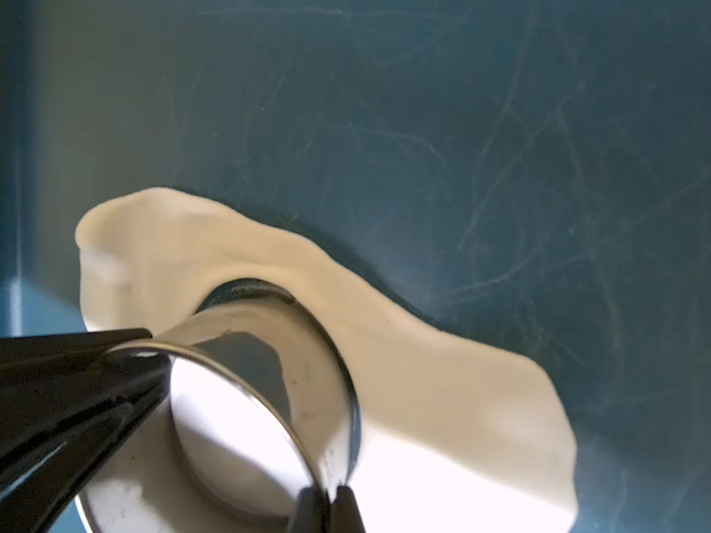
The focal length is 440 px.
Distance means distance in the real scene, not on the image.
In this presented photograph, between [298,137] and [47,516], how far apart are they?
106 mm

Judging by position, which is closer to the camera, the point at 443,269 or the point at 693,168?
the point at 693,168

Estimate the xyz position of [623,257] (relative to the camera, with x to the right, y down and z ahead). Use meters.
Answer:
(0.059, -0.002, 0.105)

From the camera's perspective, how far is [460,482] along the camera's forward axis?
132mm

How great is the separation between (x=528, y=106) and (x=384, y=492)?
110 millimetres

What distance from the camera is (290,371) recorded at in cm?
11.5

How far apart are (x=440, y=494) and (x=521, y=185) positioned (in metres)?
0.087

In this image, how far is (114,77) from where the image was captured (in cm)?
12.9

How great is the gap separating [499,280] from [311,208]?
0.171ft

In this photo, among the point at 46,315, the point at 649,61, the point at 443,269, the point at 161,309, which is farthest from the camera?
the point at 46,315

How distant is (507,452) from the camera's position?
12.5cm

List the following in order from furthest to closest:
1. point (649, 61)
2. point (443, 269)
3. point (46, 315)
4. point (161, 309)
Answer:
point (46, 315) → point (161, 309) → point (443, 269) → point (649, 61)

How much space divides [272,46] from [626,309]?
0.105 metres

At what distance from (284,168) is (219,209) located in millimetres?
25

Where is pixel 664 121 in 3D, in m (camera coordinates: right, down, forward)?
(0.062, -0.028, 0.096)

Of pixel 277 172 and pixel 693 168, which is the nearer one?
pixel 693 168

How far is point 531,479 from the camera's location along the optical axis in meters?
0.126

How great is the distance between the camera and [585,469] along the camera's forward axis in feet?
0.401

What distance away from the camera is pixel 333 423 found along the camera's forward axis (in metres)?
0.122

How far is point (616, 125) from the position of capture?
0.322 feet

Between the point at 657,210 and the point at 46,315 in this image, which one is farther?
the point at 46,315

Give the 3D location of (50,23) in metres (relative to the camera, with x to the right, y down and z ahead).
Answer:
(-0.096, -0.071, 0.130)

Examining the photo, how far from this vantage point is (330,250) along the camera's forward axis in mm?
125
